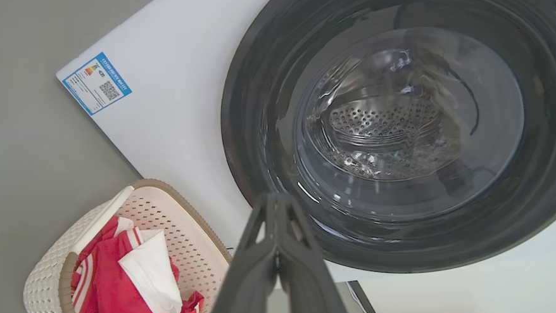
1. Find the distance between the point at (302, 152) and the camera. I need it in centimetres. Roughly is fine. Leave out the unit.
53
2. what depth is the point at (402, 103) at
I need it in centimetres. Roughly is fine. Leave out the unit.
48
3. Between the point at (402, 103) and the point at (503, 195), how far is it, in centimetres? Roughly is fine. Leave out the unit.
21
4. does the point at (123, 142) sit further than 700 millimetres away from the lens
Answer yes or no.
No
